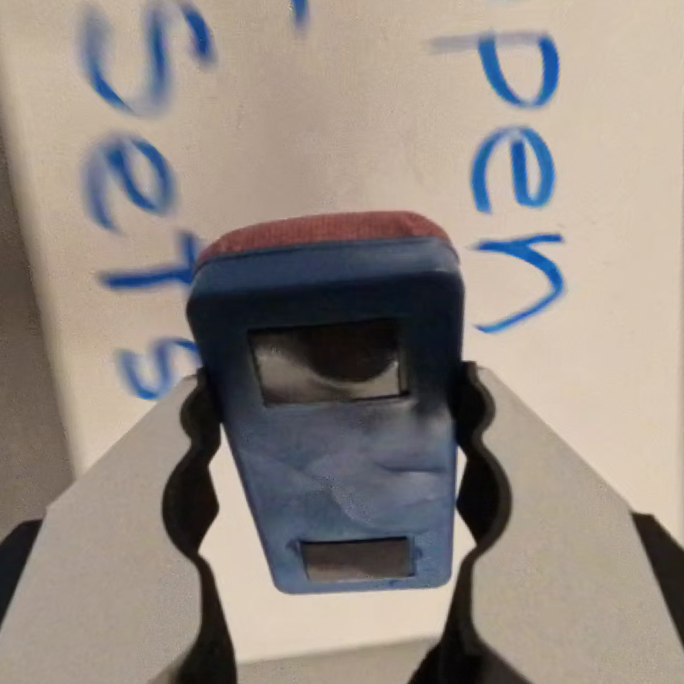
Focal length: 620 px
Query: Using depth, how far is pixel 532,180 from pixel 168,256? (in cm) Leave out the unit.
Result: 13.1
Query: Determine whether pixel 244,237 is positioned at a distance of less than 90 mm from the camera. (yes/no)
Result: No
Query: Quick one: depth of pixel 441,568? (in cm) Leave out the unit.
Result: 16.8
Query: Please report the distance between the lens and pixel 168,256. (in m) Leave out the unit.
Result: 0.222
